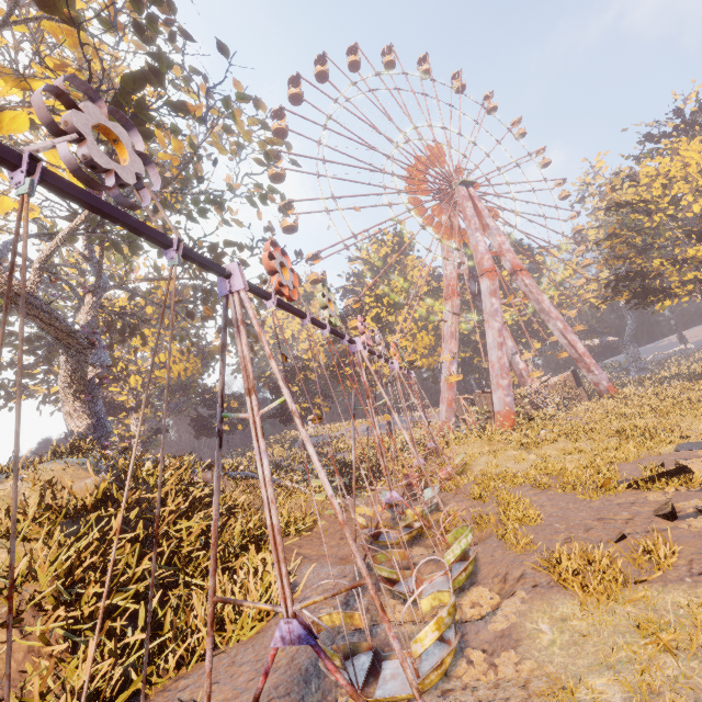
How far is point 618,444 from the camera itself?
627 inches

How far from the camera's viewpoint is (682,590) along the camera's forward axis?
564 centimetres

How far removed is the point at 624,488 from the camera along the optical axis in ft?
34.3

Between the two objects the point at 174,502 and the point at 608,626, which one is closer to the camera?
the point at 608,626

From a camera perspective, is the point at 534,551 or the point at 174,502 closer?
the point at 534,551

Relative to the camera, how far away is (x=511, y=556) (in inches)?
323

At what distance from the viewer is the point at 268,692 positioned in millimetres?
5789

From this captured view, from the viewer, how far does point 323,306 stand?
8.55 metres

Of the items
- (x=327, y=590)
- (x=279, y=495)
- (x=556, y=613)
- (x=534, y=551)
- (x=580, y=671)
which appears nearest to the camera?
(x=580, y=671)

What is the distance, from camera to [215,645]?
24.0 feet

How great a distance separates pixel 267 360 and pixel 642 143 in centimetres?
6715

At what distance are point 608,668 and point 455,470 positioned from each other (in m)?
14.1

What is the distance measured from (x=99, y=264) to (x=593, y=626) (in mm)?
25691

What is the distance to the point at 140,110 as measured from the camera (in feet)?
35.9

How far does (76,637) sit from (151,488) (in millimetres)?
3960

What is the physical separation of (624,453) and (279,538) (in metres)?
15.4

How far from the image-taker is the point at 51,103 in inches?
531

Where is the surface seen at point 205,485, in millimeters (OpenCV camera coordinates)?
(-5448, 5036, 13156)

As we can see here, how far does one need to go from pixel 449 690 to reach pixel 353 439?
572 cm

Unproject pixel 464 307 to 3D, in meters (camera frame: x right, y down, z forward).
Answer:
(23.17, -8.84, 71.62)

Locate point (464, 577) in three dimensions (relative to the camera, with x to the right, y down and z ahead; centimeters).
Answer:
(227, 453, 703)

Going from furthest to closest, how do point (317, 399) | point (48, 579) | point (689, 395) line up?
point (317, 399), point (689, 395), point (48, 579)

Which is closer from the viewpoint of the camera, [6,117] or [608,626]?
[608,626]
